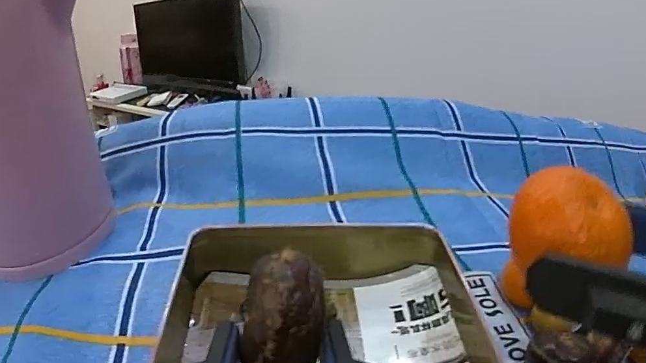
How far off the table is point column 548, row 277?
It's 0.108 m up.

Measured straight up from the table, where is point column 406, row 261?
Its height is 0.020 m.

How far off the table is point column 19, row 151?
It's 0.093 m up.

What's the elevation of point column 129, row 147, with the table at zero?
Its height is 0.030 m.

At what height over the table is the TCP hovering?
The drop is 0.071 m.

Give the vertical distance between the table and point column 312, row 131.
It's 0.037 m up.

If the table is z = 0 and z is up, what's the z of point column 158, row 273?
Its height is 0.000 m.

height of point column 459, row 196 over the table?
Its height is 0.000 m.

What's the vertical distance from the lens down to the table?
It's 0.174 m up.

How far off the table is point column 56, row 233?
Its height is 0.024 m.

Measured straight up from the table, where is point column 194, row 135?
Its height is 0.038 m.

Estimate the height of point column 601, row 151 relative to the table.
It's 0.035 m up.

